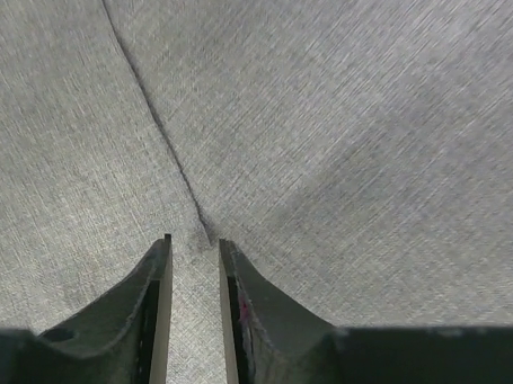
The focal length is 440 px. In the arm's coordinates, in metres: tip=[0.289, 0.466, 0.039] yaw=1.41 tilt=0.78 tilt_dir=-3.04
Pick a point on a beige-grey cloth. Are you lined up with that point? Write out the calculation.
Beige-grey cloth: pixel (327, 94)
Going straight down, the gripper lands at: (210, 234)
Error right in the image ≈ 0.043 m
Error up in the image ≈ 0.053 m
Image right, in the arm's axes = (cos(yaw), sin(yaw)) = (cos(1.41), sin(1.41)) = (0.160, 0.987)
Image up, in the arm's axes = (-sin(yaw), cos(yaw)) = (-0.987, 0.160)
Move = error right × image right + error up × image up = 0.043 × (0.160, 0.987) + 0.053 × (-0.987, 0.160) = (-0.045, 0.051) m
New position = tip + move = (0.289, 0.466) + (-0.045, 0.051) = (0.244, 0.517) m
Length of the move = √((-0.045)² + 0.051²) = 0.068 m
Lined up (within 0.02 m)? 0.068 ≥ 0.02, so no
